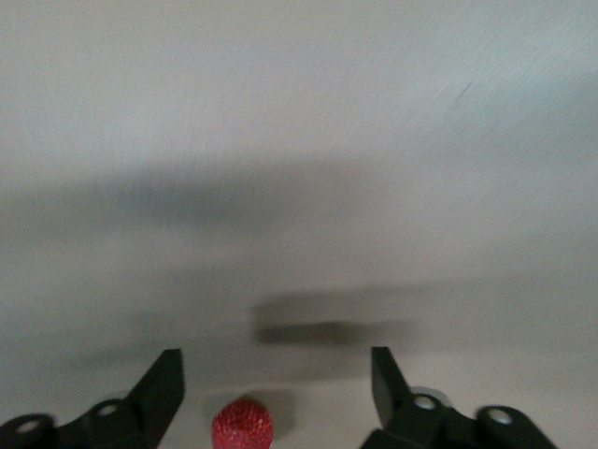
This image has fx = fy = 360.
> How much left-right adjustment before the fingers are lined up with the small red strawberry at (241, 426)?
[1] left by 0.8 inches [2] right by 0.8 inches
[1]
> What vertical jog, in the gripper's frame, puts the fingertips in line with the small red strawberry at (241, 426)?
[1] down by 1.9 inches [2] up by 1.9 inches
[1]
> How far forward is the small red strawberry at (241, 426), measured from the fingertips along where the gripper points?
0.8 inches.
